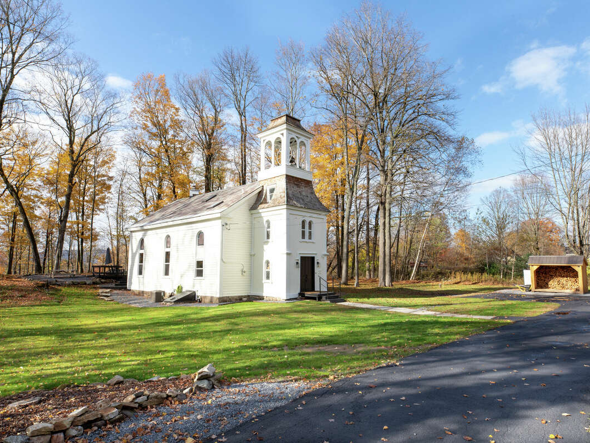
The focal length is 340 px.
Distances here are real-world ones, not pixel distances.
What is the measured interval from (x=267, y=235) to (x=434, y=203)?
55.5ft

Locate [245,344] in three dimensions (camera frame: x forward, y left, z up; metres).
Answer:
(9.18, 1.35, -3.31)

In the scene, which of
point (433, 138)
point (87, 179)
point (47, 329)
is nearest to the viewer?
point (47, 329)

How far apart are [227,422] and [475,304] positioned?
46.6ft

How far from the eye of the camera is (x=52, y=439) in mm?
3900

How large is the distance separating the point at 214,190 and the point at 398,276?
23566mm

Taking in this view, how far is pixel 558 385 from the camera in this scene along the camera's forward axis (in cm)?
558

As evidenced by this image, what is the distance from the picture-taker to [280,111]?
1250 inches

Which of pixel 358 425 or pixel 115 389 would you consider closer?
pixel 358 425

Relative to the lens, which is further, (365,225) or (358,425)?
(365,225)

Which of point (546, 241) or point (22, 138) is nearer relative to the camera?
point (22, 138)

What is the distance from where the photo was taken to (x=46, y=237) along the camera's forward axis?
4086cm

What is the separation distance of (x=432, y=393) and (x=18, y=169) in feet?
131

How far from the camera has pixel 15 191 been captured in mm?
27389

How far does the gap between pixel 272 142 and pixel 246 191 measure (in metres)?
3.49

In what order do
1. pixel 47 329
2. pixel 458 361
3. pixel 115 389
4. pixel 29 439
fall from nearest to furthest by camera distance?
pixel 29 439, pixel 115 389, pixel 458 361, pixel 47 329

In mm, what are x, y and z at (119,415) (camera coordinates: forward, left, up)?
(4574, 2377, -2618)

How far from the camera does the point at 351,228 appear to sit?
120 ft

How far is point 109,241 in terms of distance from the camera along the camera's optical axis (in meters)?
47.7

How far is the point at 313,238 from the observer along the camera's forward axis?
65.2ft

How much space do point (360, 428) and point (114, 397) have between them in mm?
3891

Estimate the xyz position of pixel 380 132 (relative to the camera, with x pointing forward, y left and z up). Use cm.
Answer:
(2508, -628, 652)

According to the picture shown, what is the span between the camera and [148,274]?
79.8ft
